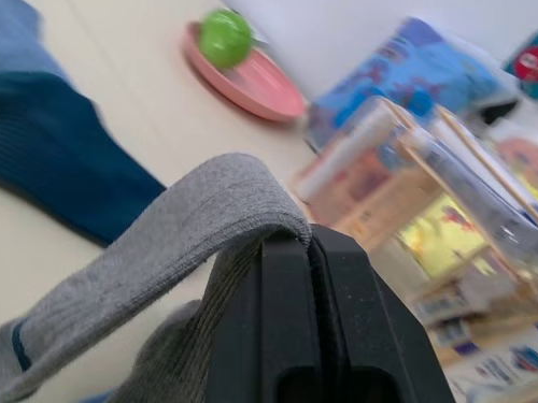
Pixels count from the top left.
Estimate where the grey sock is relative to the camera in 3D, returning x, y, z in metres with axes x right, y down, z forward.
-0.009, 0.002, 0.093

